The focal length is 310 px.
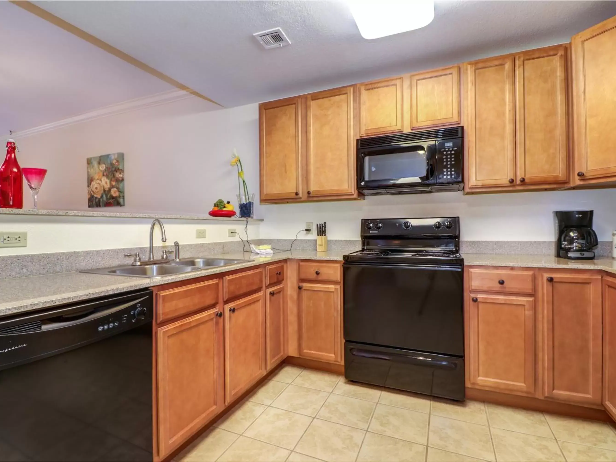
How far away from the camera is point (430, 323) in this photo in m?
2.02

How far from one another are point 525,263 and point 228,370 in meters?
1.88

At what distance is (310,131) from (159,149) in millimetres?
2043

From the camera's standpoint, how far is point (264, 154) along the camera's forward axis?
2.73 m

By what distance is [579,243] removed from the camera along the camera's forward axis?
2.07 m

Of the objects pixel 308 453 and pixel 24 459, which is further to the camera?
pixel 308 453

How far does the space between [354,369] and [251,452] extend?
3.02 ft

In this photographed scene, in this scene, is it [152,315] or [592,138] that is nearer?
[152,315]

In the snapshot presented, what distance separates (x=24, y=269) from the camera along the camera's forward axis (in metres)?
1.36

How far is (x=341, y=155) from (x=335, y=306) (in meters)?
1.18

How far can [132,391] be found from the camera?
1224 mm

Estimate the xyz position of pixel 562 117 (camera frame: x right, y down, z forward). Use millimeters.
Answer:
(1604, -717, 2003)

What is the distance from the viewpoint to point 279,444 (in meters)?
1.60

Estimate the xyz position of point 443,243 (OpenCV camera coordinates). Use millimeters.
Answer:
(1028, 97, 2387)

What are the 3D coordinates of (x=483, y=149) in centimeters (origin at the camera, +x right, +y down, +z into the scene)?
(120, -56, 216)

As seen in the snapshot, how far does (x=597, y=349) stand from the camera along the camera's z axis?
1.77m

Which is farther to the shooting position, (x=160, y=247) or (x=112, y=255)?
(x=160, y=247)

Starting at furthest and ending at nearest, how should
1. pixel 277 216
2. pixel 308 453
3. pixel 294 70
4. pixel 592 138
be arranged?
pixel 277 216 → pixel 294 70 → pixel 592 138 → pixel 308 453

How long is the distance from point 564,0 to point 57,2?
109 inches

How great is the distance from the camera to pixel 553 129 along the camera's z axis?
6.64ft

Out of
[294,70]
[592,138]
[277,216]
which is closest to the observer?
[592,138]

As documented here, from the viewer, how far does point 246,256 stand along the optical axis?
2405 mm

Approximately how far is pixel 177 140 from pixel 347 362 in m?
2.94
